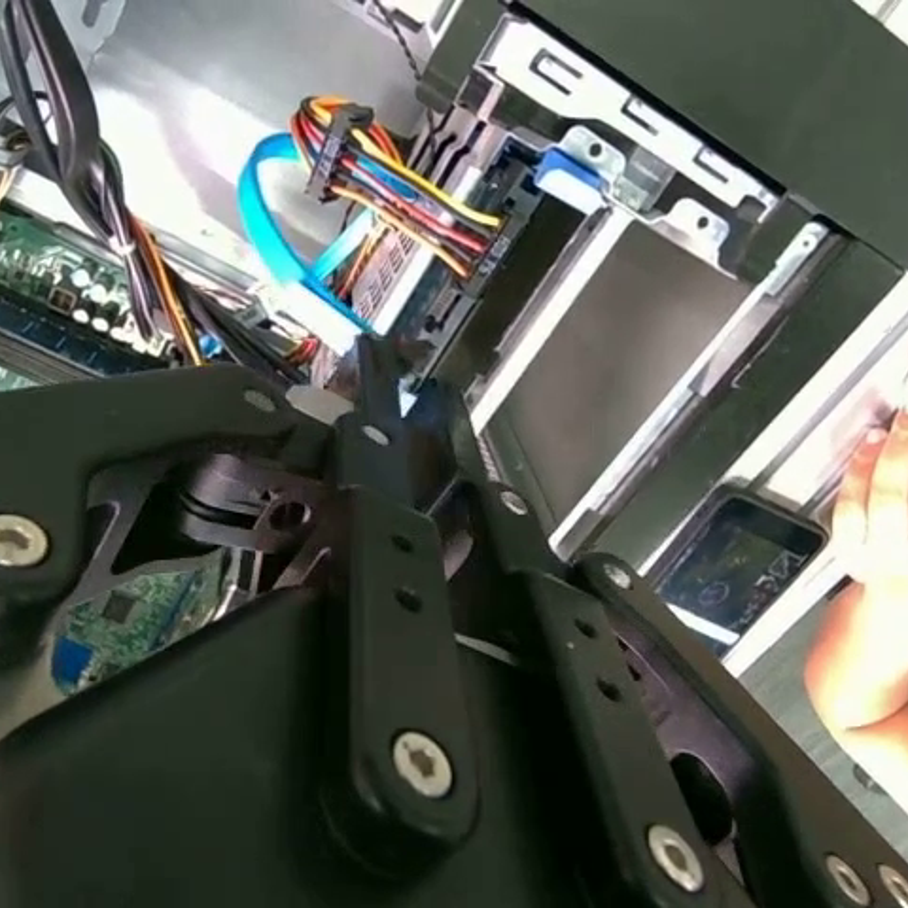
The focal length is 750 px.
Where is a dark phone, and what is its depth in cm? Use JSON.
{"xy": [744, 549], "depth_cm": 43.2}
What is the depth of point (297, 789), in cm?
6.5
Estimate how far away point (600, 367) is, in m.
0.29
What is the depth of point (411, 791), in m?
0.06
